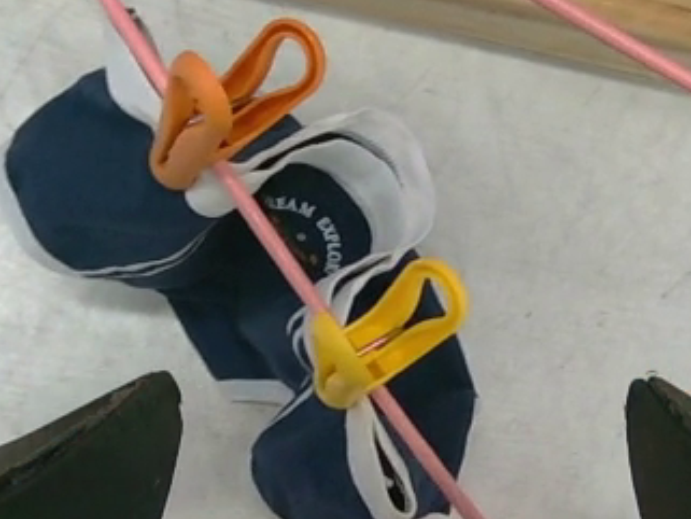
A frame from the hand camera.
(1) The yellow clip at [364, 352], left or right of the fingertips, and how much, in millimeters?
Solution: I'd say 11mm left.
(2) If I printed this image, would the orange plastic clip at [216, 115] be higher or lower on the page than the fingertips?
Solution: The orange plastic clip at [216, 115] is higher in the image.
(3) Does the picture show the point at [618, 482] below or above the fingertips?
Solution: In the picture, the point at [618, 482] is below the fingertips.
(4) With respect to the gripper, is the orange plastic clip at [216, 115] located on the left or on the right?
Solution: Left.
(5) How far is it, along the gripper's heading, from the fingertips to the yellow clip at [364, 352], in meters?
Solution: Approx. 0.027m.
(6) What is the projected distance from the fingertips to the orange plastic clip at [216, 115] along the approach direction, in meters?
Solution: Around 0.051m forward.
